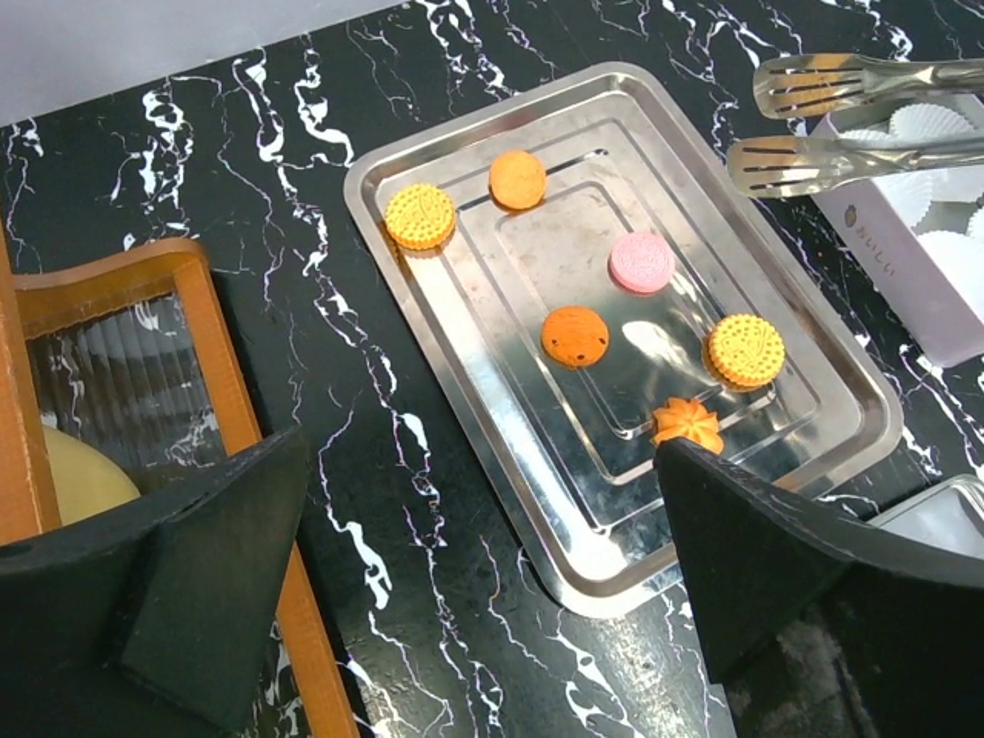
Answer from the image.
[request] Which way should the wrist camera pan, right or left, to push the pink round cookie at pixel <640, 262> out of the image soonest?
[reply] left
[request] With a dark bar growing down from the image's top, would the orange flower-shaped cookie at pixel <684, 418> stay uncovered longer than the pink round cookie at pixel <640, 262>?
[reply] yes
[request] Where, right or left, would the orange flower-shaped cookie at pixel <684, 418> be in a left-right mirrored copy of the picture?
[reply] left
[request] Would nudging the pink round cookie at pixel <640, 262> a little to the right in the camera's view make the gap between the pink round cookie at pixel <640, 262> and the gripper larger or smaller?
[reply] larger
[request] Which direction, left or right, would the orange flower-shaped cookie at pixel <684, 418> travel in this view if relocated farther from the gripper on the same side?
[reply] right
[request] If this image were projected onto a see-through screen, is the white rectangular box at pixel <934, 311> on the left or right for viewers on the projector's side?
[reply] right
